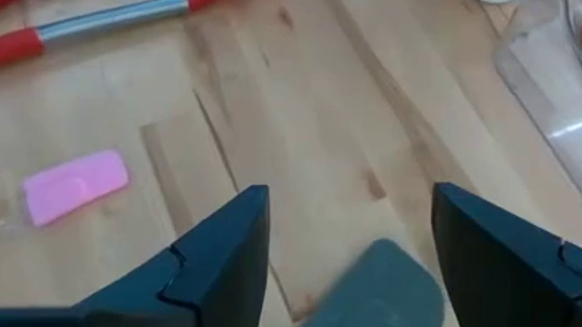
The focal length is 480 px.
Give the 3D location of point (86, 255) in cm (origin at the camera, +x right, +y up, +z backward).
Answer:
(-12.1, -5.4, -29.7)

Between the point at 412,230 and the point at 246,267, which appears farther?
the point at 412,230

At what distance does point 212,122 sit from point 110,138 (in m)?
0.067

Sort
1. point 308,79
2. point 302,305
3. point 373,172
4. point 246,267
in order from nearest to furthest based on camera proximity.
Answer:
point 246,267 → point 302,305 → point 373,172 → point 308,79

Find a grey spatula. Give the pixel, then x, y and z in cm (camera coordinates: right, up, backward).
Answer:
[372,317], at (4.7, -8.8, -28.2)

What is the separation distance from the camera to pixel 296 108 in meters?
0.333

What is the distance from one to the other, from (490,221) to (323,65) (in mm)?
274

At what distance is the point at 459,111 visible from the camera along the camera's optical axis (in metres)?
0.335

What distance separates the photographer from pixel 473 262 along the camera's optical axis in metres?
0.086

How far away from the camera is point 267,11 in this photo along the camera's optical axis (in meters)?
0.361

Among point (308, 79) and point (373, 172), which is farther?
point (308, 79)

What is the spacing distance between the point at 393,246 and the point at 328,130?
87mm

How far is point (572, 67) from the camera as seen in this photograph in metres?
0.350

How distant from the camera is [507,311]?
75 mm

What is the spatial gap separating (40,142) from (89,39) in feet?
0.271

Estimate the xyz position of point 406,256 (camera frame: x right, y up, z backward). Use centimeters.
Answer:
(7.1, -5.7, -29.7)

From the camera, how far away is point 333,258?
30.0 cm

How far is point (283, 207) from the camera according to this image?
0.310 meters
